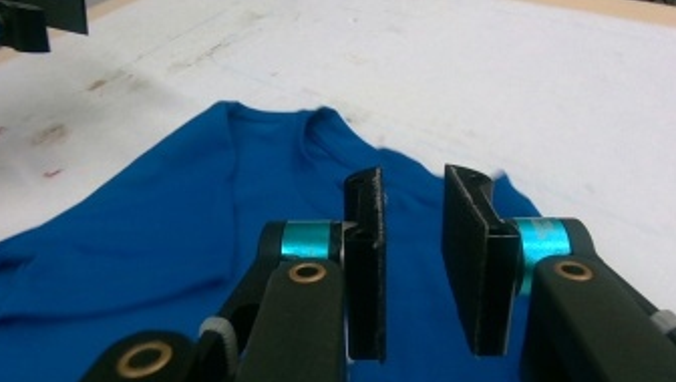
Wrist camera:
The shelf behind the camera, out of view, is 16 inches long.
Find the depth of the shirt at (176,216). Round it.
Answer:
10 inches
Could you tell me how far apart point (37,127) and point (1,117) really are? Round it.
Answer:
2 inches
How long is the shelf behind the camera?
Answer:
16 inches
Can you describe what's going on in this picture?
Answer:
A blue garment lies spread out on a white, slightly stained surface. In front of it are two black gripper fingers with shiny teal parts, held a little apart. Part of another dark object pokes in at the top left corner.
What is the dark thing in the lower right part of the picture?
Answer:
It's one of the gripper's black fingers, with a shiny teal part on it.
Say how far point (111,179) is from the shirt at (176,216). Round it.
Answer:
2 inches
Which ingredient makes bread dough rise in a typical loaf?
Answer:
Yeast
